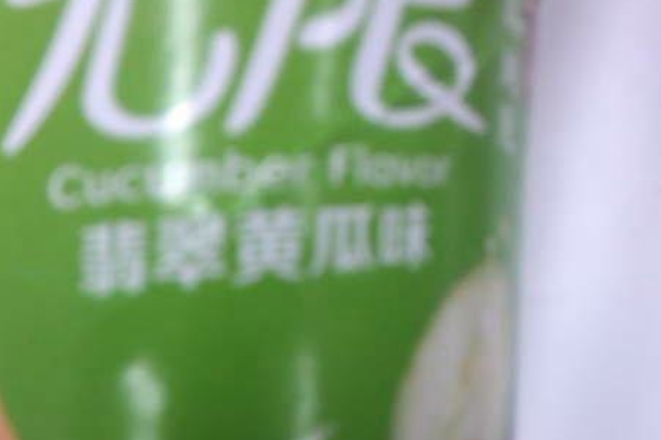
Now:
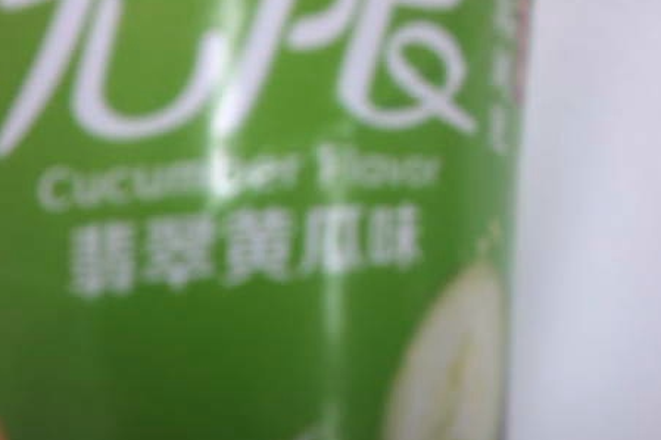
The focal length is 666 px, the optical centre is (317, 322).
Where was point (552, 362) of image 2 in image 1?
out of view
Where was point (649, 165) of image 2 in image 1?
out of view
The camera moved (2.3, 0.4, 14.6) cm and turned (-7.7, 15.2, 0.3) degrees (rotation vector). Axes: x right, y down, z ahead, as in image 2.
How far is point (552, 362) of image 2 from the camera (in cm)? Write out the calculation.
Match in image 1: out of view, so can't triangulate
Depth ≈ 11.5 cm
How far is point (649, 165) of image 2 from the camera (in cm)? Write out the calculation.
Match in image 1: out of view, so can't triangulate
Depth ≈ 11.1 cm
